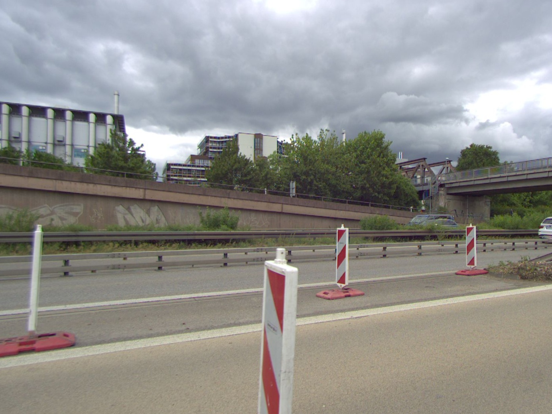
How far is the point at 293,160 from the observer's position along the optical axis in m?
53.3

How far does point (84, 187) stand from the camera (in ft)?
82.0

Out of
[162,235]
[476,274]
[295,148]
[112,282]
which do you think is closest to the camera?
[112,282]

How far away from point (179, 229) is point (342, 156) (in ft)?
142

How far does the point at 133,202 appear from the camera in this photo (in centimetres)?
2656

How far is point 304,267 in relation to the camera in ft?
35.9

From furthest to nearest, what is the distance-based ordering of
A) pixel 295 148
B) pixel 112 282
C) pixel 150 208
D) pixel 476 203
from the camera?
pixel 476 203 > pixel 295 148 > pixel 150 208 > pixel 112 282

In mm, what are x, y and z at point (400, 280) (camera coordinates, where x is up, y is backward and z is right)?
(-1607, -8711, 2841)

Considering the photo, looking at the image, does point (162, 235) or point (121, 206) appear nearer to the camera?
point (162, 235)

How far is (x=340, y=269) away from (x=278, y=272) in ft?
9.29

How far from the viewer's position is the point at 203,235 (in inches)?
630

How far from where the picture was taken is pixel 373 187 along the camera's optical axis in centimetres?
4841

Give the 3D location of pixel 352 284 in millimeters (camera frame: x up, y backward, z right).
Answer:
(-1440, -7452, 1475)

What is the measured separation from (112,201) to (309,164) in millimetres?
23968

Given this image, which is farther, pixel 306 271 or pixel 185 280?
pixel 306 271

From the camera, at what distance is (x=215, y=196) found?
28.6 metres

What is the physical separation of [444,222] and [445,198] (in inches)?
1342

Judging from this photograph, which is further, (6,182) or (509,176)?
(509,176)

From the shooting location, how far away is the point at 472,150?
2565 inches

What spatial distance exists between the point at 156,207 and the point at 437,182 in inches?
1741

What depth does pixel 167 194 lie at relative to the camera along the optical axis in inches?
1068

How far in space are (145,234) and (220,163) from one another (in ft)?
84.8

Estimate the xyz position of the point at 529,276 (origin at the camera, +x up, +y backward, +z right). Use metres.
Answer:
(-1.60, -9.01, 6.14)
